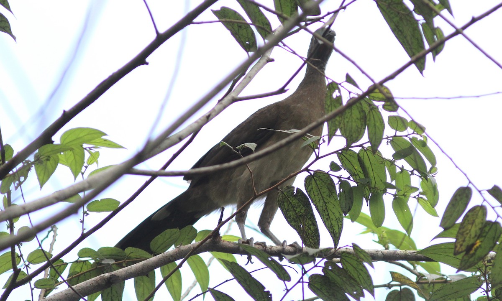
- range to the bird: 1.226 m
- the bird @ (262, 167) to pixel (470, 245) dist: 0.524 m
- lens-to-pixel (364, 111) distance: 0.830 m
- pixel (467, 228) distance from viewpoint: 0.752 m
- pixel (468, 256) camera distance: 0.753 m
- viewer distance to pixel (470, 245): 0.752 m
